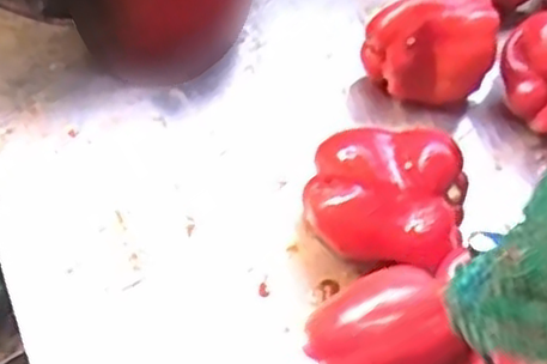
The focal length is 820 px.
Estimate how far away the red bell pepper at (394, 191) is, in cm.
58.1
